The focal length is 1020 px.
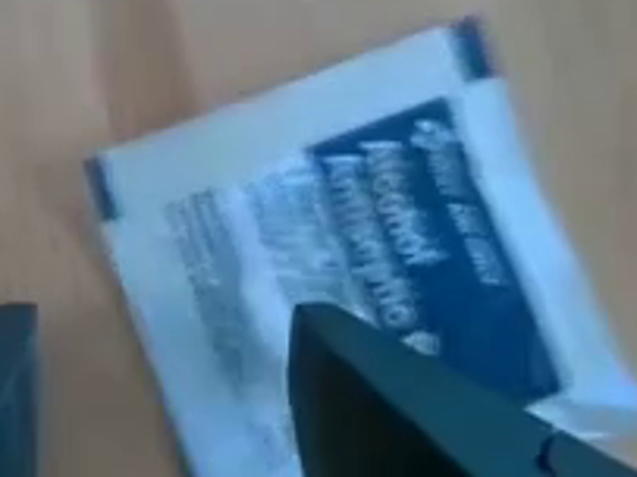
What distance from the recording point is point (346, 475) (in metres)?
0.09

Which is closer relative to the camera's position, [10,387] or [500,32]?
[10,387]

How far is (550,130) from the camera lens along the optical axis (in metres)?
0.13

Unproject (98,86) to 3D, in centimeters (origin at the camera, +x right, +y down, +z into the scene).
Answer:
(-2.5, -1.7, 11.4)

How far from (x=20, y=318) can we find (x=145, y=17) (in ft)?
0.13

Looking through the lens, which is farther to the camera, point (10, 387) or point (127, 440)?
point (127, 440)

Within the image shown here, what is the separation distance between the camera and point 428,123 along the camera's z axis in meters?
0.13

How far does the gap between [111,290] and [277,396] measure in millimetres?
22

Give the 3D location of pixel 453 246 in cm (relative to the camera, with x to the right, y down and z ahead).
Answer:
(1.5, 0.1, 12.5)

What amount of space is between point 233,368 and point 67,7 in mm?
45

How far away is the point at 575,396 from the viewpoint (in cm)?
12.7

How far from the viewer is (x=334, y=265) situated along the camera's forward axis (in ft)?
0.40

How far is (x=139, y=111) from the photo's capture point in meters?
0.12

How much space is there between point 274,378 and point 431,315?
0.064 ft

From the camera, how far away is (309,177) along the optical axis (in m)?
0.12

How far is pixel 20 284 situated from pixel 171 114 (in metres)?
0.03

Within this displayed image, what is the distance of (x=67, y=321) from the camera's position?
11.1 centimetres

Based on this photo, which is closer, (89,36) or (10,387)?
(10,387)

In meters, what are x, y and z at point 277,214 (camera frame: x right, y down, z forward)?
(-0.005, -0.003, 0.119)

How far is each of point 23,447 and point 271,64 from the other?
0.05 metres

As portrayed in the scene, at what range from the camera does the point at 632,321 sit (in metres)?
0.13
